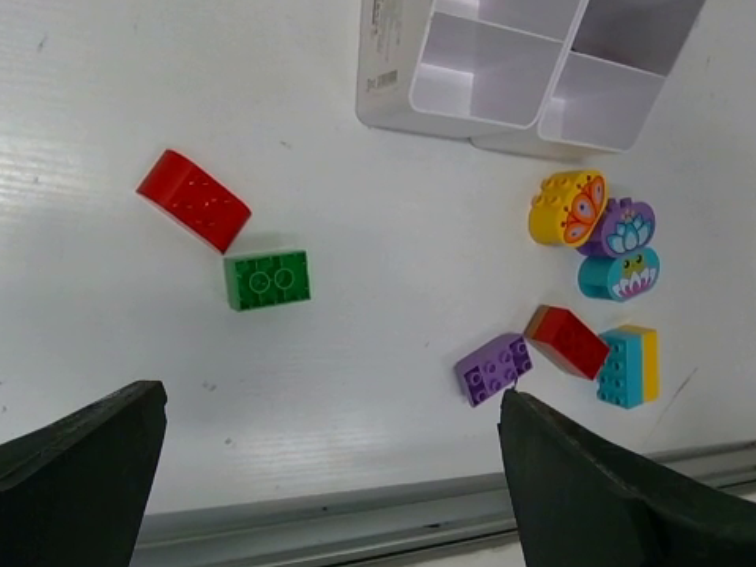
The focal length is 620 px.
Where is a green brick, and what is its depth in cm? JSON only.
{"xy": [261, 278], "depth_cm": 38.0}
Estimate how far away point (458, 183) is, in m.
0.46
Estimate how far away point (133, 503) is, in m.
0.13
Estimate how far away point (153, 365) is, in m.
0.38
